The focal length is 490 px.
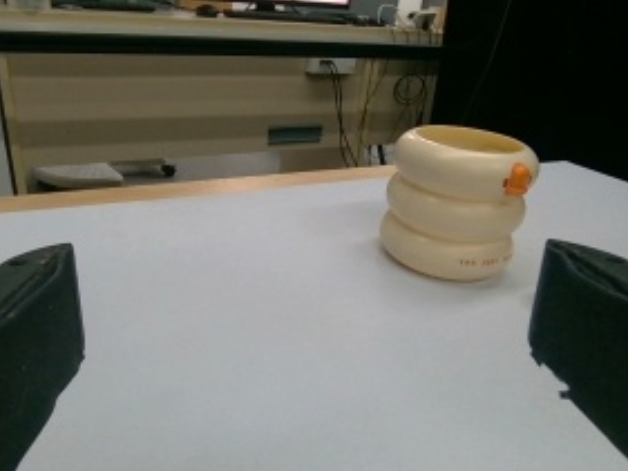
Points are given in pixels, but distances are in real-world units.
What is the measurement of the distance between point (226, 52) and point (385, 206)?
81.3 centimetres

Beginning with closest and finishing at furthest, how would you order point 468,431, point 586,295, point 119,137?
point 586,295 < point 468,431 < point 119,137

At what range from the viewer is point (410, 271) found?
0.393 m

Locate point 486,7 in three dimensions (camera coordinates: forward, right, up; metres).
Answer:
(1.453, 0.489, 0.657)

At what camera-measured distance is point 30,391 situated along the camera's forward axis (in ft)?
0.224

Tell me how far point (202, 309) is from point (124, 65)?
1.228 m

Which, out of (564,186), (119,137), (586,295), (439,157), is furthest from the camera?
(119,137)

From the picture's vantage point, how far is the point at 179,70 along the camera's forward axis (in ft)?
4.579

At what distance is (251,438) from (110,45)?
3.440 ft

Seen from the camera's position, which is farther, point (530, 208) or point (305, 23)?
point (305, 23)

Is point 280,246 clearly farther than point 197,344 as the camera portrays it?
Yes

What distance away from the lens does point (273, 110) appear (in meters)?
1.609

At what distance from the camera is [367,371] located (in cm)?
27.7

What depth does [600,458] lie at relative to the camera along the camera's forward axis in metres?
0.245

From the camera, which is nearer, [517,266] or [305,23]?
[517,266]

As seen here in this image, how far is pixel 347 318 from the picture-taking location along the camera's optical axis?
32.3 centimetres

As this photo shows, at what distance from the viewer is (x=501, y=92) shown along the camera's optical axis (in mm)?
1552

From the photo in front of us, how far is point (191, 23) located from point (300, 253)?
1187mm

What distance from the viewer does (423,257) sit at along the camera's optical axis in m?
0.375

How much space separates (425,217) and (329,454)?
0.194 meters

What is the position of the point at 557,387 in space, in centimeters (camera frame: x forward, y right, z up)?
(28.7, 13.4, -8.5)

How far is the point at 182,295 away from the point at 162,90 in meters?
1.234

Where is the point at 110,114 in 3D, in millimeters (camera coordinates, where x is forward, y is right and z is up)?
(1360, -598, 355)
